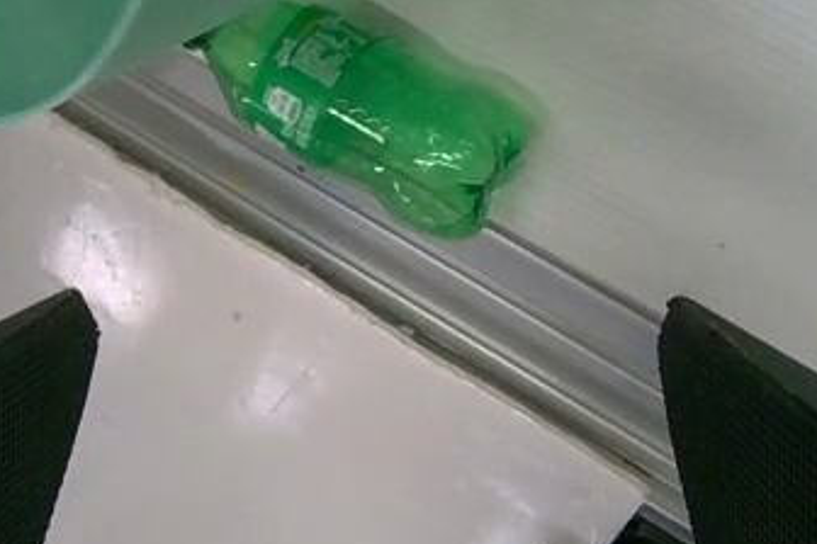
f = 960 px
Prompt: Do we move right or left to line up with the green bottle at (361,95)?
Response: left

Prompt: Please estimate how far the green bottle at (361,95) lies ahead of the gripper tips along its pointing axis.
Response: 0.17 m

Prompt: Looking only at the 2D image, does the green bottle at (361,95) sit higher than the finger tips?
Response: yes

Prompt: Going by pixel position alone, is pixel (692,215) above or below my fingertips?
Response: above

